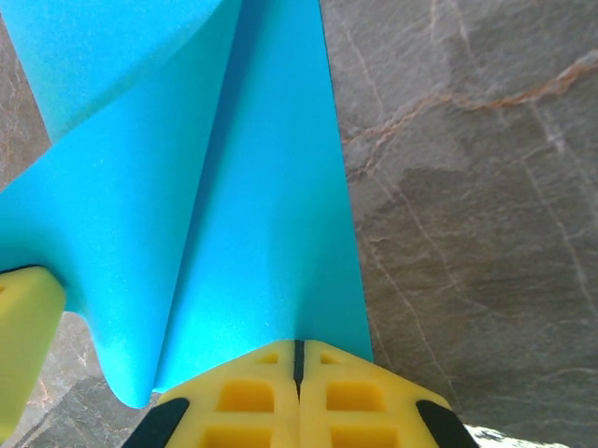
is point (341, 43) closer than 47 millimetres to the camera no
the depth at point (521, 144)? 56 millimetres
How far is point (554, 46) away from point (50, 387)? 249 millimetres
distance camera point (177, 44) 80 millimetres
